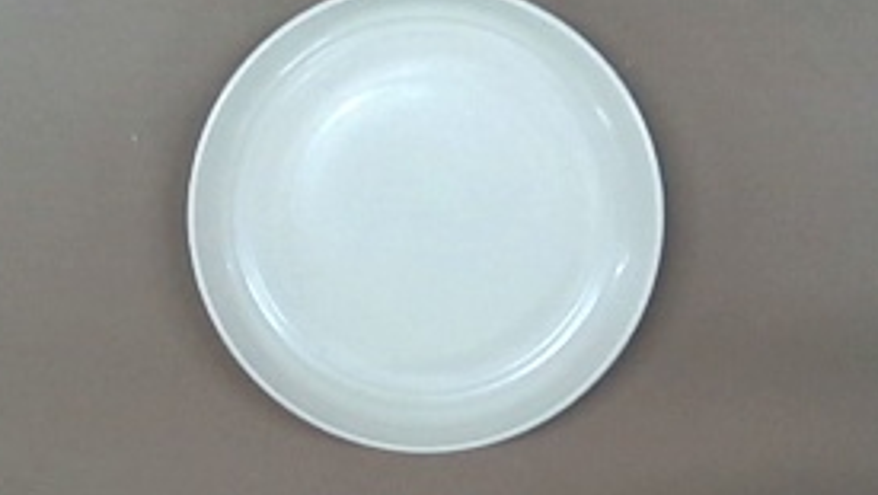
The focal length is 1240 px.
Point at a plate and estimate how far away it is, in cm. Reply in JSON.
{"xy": [429, 215], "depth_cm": 53.7}
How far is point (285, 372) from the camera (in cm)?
54.2
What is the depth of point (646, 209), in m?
0.518
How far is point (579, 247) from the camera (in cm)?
53.6
